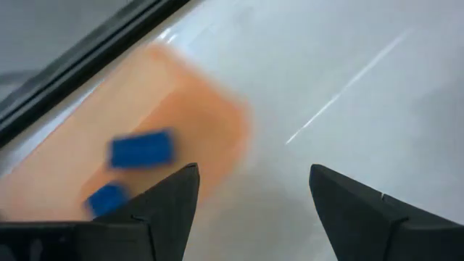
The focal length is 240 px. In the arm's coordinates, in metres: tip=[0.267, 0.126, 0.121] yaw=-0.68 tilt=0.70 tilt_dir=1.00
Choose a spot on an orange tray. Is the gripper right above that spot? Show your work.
Orange tray: pixel (145, 174)
Spot straight below the gripper: (257, 196)
Gap right in the image ≈ -0.116 m
Gap up in the image ≈ 0.023 m
Image right, in the arm's axes = (cos(yaw), sin(yaw)) = (cos(-0.68), sin(-0.68)) = (0.778, -0.629)
Image up, in the arm's axes = (-sin(yaw), cos(yaw)) = (0.629, 0.778)
Move = gap right × image right + gap up × image up = -0.116 × (0.778, -0.629) + 0.023 × (0.629, 0.778) = (-0.076, 0.091) m
Goal = tip + move = (0.267, 0.126) + (-0.076, 0.091) = (0.191, 0.217) m
Length of the move = √((-0.076)² + 0.091²) = 0.119 m
Lined up (within 0.02 m)? 0.119 ≥ 0.02, so no
